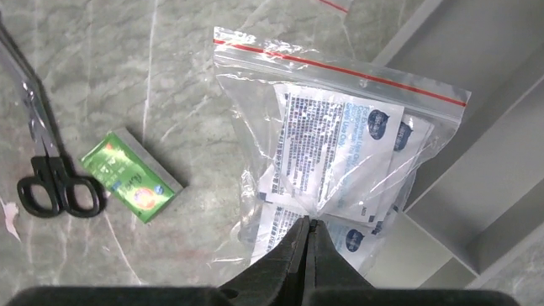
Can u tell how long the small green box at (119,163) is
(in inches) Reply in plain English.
The object referred to as the small green box at (119,163) is roughly 2.2 inches long.
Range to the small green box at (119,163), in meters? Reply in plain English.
Looking through the camera, the small green box at (119,163) is about 0.234 meters away.
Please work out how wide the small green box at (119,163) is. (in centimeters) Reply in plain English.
The physical width of the small green box at (119,163) comes out to 3.5 centimeters.
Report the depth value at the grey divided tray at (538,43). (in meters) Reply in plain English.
The grey divided tray at (538,43) is at a depth of 0.212 meters.
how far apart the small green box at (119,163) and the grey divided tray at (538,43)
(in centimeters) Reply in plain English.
The segment joining the small green box at (119,163) and the grey divided tray at (538,43) has a length of 26.8 centimeters.
